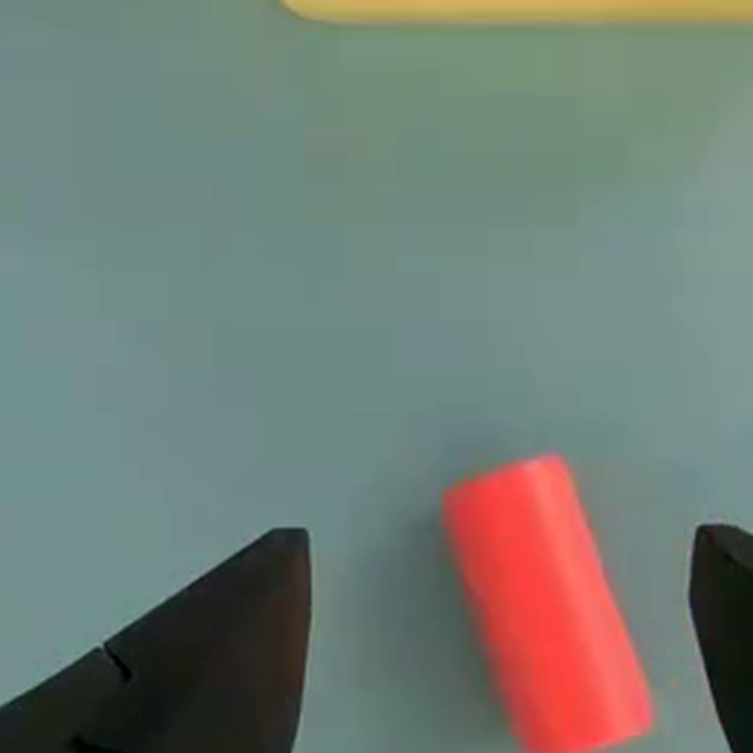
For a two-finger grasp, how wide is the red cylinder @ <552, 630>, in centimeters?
3.0

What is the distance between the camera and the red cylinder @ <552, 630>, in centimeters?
20.4

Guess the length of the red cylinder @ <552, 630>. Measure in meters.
0.063

